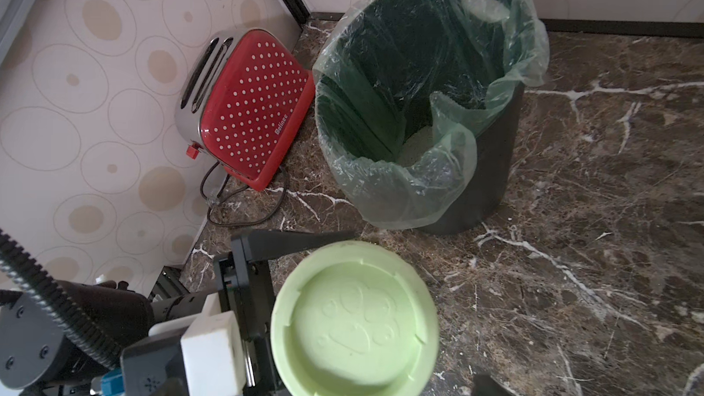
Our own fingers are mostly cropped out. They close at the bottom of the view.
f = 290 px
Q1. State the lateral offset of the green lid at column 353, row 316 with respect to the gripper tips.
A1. Around 1.1 cm to the right.

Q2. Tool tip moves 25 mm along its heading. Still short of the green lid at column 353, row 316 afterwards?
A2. Yep.

